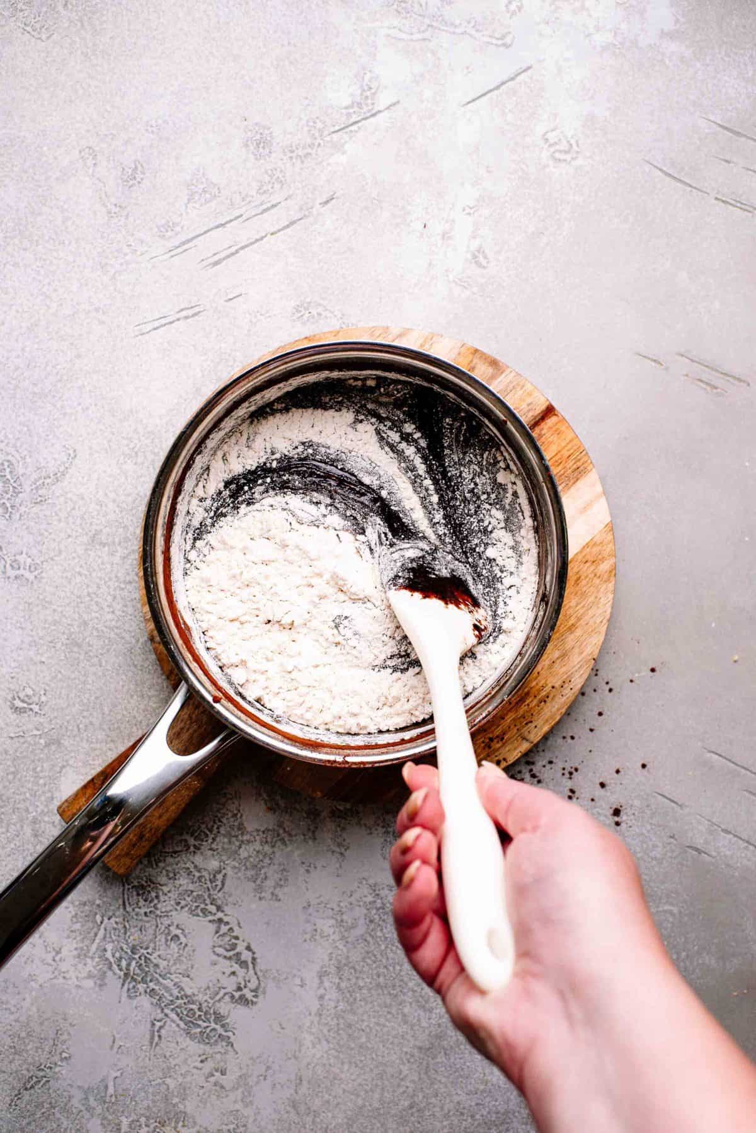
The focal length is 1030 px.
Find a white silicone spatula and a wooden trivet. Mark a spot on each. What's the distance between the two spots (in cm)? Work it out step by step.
White silicone spatula: at (465, 813), depth ≈ 38.5 cm
Wooden trivet: at (516, 712), depth ≈ 49.7 cm
Difference in the image plane ≈ 4.1 cm
Depth difference = 49.7 - 38.5 = 11.2 cm
Distance = √(difference in the image plane² + depth difference²) = √(4.1² + 11.2²) = 11.9 cm
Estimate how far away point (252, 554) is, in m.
0.474
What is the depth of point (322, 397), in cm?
48.4
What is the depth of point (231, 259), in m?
0.533
